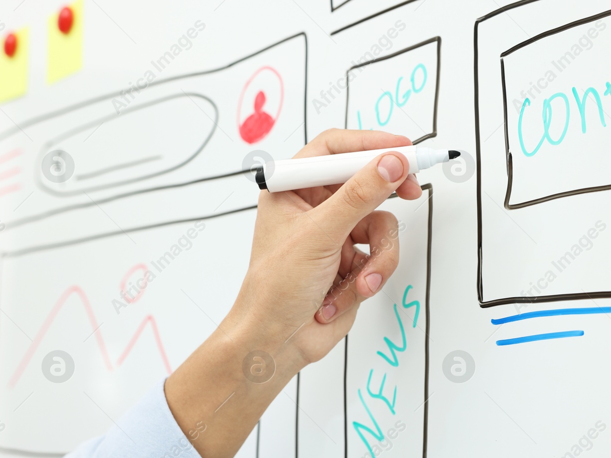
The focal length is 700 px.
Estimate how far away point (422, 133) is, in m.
0.426
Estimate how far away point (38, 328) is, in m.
0.627
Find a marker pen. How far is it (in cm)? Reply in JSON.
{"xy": [338, 166], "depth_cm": 37.9}
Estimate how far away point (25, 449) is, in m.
0.623
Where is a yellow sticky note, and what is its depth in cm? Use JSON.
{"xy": [13, 69], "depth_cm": 69.9}
